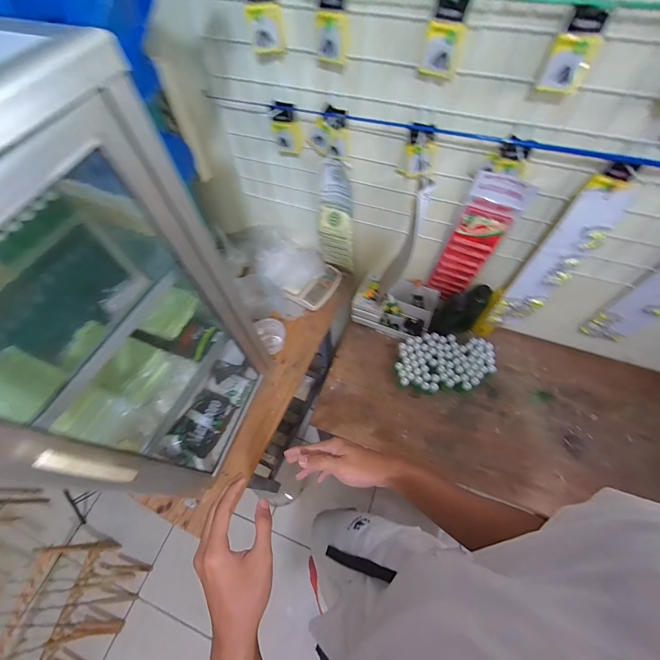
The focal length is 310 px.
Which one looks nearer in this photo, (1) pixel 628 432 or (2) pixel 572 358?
(1) pixel 628 432

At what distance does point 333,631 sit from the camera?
51.0 cm

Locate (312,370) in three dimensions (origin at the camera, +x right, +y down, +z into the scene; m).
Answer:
(-0.075, 0.168, 1.306)

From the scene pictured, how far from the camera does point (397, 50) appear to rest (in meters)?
0.51

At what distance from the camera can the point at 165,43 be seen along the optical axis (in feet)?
2.02

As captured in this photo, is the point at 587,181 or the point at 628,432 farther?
the point at 628,432

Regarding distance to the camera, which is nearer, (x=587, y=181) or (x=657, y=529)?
(x=657, y=529)

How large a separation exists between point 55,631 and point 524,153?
1995 millimetres

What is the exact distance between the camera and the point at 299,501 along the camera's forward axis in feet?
4.55

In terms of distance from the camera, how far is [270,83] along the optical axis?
614 mm

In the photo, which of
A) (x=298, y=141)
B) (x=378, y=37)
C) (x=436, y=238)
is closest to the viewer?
(x=378, y=37)

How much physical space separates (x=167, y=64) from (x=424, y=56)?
1.730 feet

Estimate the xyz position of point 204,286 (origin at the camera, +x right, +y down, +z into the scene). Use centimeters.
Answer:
(-19.3, -6.6, 47.5)

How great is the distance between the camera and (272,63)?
0.59m

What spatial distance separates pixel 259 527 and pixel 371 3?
0.75 m

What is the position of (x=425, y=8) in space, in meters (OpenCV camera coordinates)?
(0.136, -0.464, 0.451)

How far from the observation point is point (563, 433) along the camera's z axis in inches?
32.30

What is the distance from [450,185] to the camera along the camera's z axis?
655 mm

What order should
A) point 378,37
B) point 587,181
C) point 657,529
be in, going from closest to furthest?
point 657,529, point 378,37, point 587,181

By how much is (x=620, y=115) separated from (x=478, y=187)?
217 millimetres

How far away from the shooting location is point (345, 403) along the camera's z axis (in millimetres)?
878

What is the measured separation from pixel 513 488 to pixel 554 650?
26.17 inches

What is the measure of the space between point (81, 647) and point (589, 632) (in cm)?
171.0
